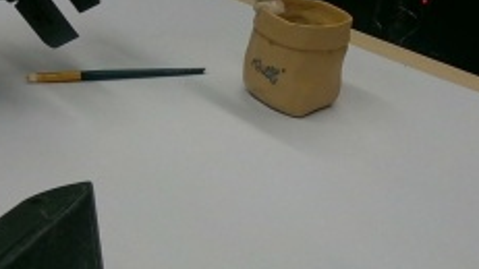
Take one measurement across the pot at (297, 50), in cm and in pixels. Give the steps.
Actual span: about 7.8 cm
Opposite edges: (248, 39), (346, 44)
Apparent span = sqrt((346 - 248)^2 + (44 - 39)^2) = 98 px
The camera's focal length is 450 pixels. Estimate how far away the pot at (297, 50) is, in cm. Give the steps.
Distance from the camera = focal length * actual span / apparent span = 450 * 7.8 / 98 = 35.8 cm
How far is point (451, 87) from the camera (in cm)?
44.6
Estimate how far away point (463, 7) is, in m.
1.87
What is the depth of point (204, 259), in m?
0.24
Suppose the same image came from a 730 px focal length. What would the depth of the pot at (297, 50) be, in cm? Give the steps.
Distance from the camera = focal length * actual span / apparent span = 730 * 7.8 / 98 = 58.1 cm
